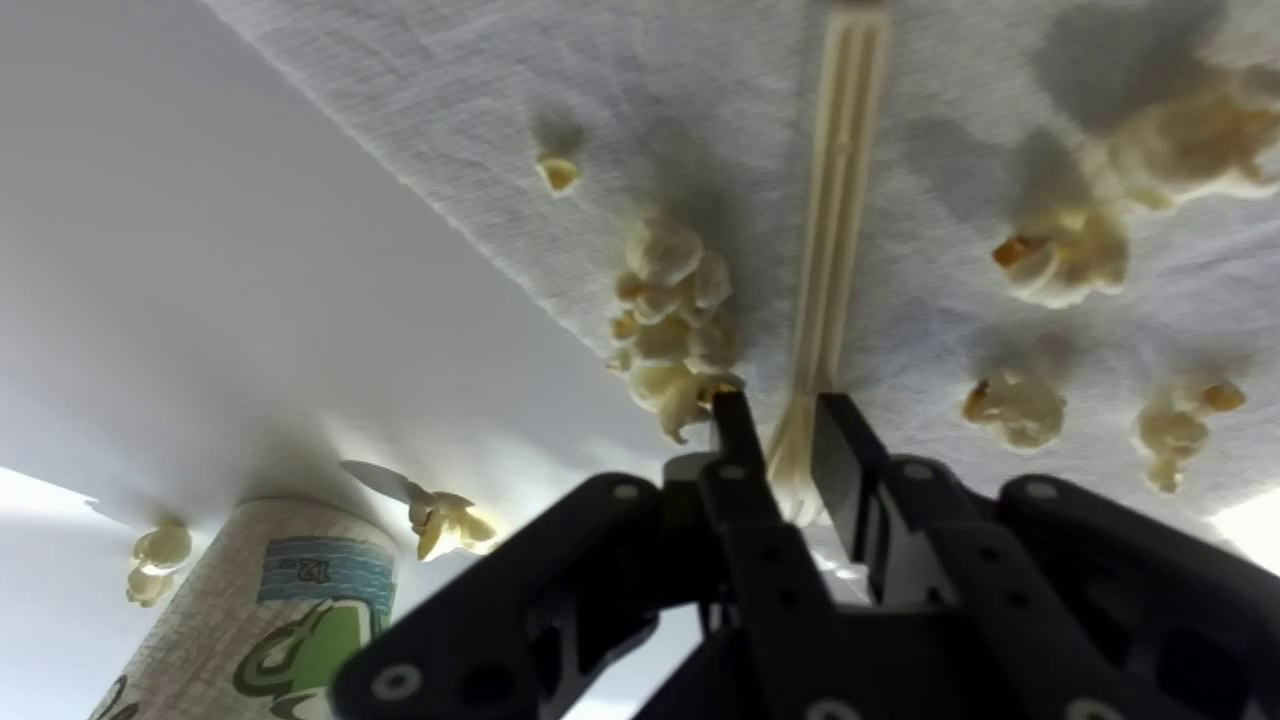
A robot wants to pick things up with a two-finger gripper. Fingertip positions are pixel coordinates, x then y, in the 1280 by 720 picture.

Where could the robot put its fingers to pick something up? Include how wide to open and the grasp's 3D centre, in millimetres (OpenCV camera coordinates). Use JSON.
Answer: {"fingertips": [[977, 445], [1054, 354]], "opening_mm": 33, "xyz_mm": [83, 9, 165]}

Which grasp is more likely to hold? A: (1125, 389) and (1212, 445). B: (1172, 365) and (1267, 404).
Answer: A

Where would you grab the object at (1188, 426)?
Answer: [[1129, 387], [1222, 438]]

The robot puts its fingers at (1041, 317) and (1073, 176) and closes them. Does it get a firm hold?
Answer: Yes

